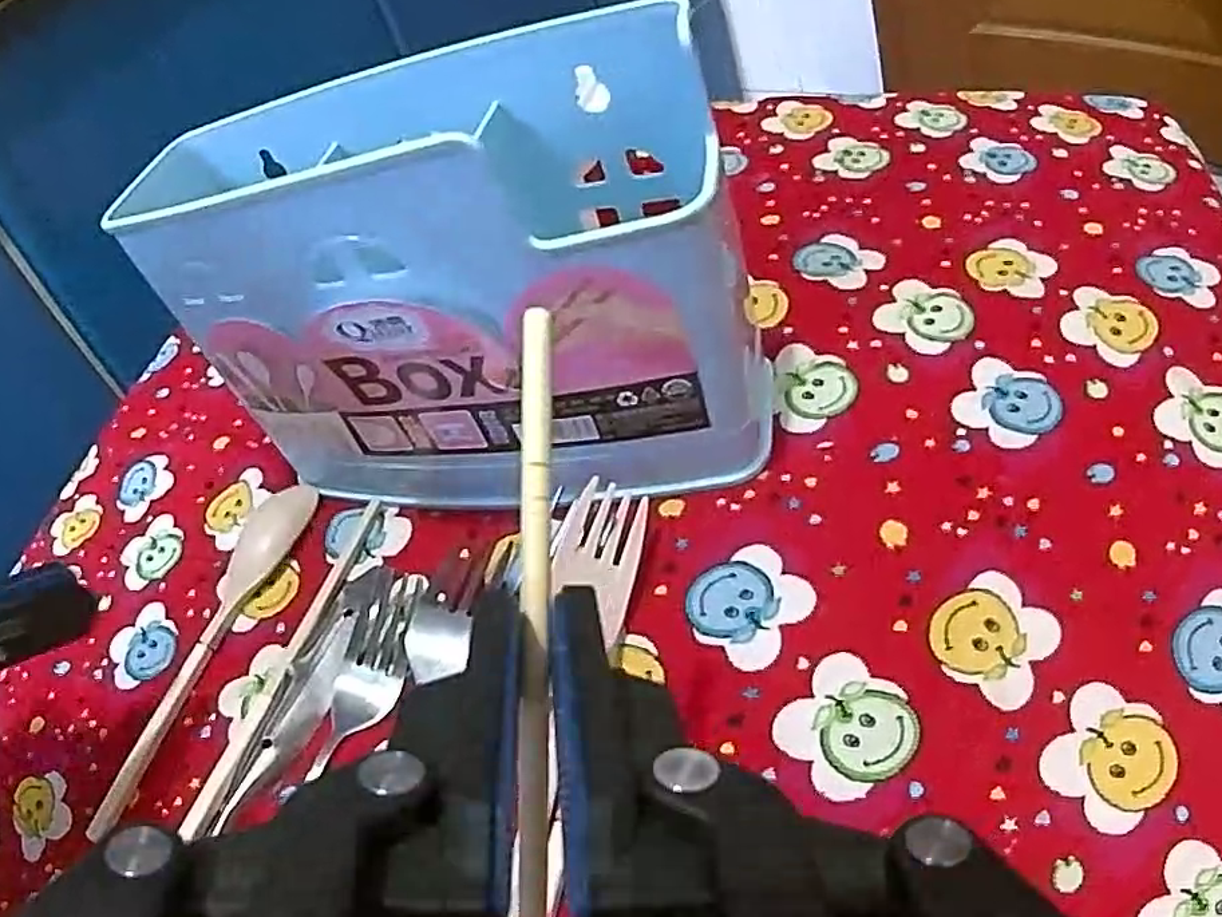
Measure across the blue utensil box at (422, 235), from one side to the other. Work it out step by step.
Physical size ≈ 15.7 cm
Edge pixels: (384, 66), (483, 506)
Size in the image = √((483 - 384)² + (506 - 66)²) = 451 px
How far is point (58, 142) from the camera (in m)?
0.596
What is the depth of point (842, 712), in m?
0.198
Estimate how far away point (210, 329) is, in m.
0.266
